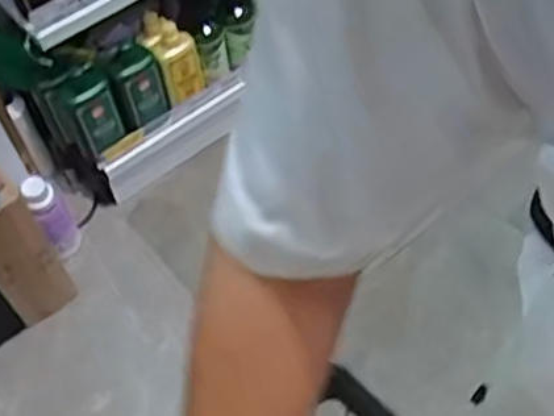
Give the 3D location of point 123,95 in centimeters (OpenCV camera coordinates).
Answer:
(-31.0, -22.7, 152.9)

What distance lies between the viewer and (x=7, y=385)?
144.1cm

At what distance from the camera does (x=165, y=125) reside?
163.5cm

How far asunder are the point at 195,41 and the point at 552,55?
1.385 m

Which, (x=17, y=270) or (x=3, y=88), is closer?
(x=17, y=270)

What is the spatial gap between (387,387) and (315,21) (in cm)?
118.8

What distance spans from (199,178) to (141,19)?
350 millimetres

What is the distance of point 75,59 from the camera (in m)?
1.487

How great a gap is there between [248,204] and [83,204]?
1.430 m

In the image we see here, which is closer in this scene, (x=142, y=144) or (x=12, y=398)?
(x=12, y=398)

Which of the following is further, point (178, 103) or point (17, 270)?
point (178, 103)

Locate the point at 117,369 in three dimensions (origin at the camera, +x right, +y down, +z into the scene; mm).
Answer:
(-303, 306, 1441)

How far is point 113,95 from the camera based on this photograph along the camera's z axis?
1518mm

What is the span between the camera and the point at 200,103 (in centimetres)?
165.9

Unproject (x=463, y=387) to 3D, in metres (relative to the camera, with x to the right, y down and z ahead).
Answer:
(0.346, 0.333, 1.392)

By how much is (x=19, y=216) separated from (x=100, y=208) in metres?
0.373

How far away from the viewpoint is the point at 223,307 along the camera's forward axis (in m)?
0.373

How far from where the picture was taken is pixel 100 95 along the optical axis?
149.7 cm

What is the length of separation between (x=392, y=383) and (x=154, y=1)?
89.5cm

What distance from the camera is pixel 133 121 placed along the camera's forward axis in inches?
62.44

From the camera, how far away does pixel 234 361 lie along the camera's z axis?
1.204ft
